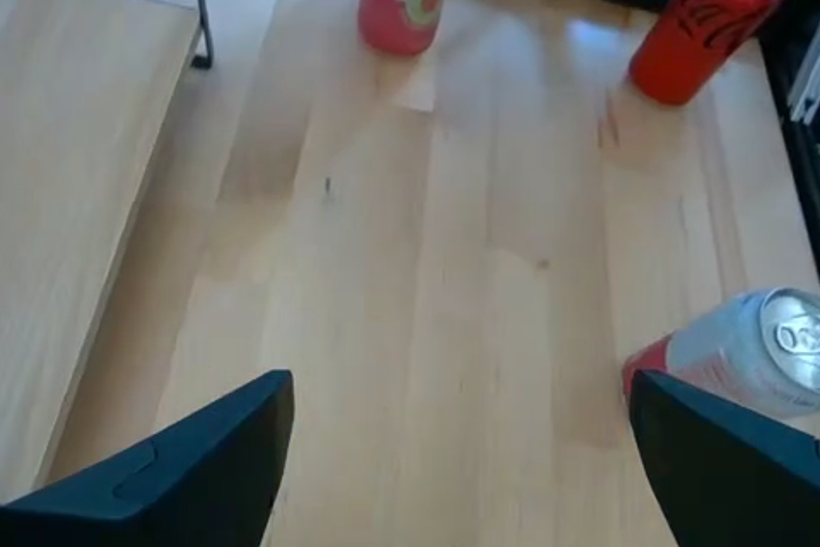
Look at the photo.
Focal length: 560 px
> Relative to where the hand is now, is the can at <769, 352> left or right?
right
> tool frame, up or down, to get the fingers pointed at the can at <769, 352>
down
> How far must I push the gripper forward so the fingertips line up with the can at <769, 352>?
13.6cm
